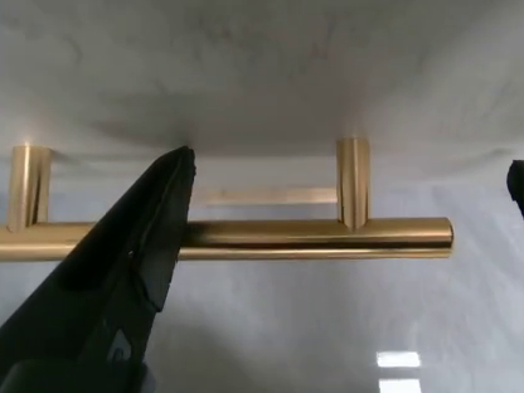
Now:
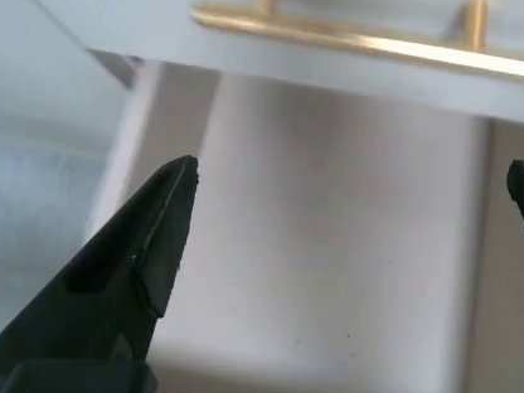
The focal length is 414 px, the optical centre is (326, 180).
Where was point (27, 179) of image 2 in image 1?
out of view
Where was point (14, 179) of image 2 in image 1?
out of view
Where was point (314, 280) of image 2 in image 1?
out of view
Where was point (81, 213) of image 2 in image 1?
out of view
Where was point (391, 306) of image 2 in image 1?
out of view
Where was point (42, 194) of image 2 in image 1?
out of view
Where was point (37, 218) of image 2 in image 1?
out of view
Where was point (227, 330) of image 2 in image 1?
out of view
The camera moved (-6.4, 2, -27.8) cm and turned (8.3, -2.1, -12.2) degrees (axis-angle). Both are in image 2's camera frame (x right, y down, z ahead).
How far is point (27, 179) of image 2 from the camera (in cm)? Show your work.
Same point in image 1: out of view, so can't triangulate
Depth by eye ~ 83.3 cm
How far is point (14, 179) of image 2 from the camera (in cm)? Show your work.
Same point in image 1: out of view, so can't triangulate
Depth by eye ~ 83.4 cm
